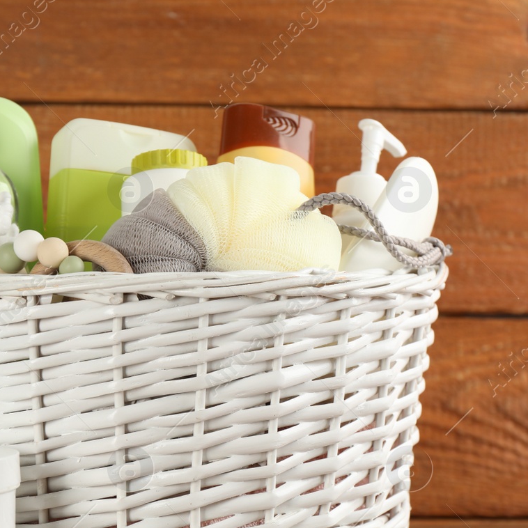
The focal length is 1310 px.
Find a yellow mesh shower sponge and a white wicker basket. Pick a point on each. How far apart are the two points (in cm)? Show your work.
Yellow mesh shower sponge: at (256, 216), depth: about 67.9 cm
White wicker basket: at (173, 421), depth: about 65.3 cm
Difference in the image plane: about 11.2 cm
Depth difference = 67.9 - 65.3 = 2.6 cm
Distance = sqrt(difference in the image plane^2 + depth difference^2) = sqrt(11.2^2 + 2.6^2) = 11.5 cm
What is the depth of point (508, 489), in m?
0.954
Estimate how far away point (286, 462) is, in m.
0.671
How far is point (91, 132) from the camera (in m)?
0.767
